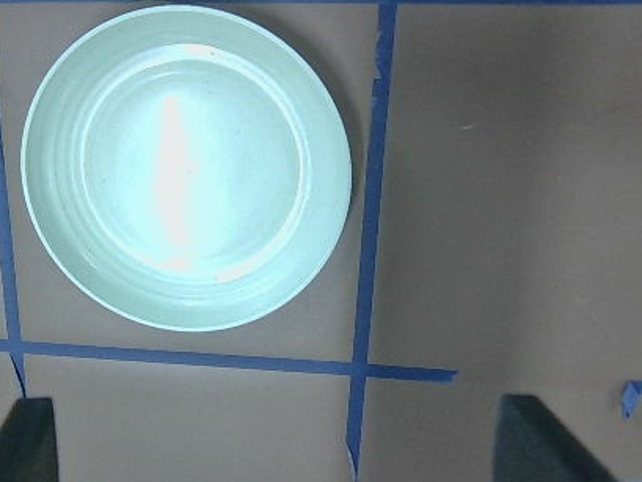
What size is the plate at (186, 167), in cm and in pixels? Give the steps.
Physical span ≈ 19.6 cm
Edges: (36, 93), (335, 242)
Span in pixels = sqrt((335 - 36)^2 + (242 - 93)^2) = 334 px
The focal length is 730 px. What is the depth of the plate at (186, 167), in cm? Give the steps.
Depth = focal length * physical span / span in pixels = 730 * 19.6 / 334 = 42.8 cm
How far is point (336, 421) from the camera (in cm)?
49.9
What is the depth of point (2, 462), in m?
0.117
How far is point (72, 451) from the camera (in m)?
0.537
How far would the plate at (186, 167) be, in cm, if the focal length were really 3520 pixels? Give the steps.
Depth = focal length * physical span / span in pixels = 3520 * 19.6 / 334 = 206.6 cm
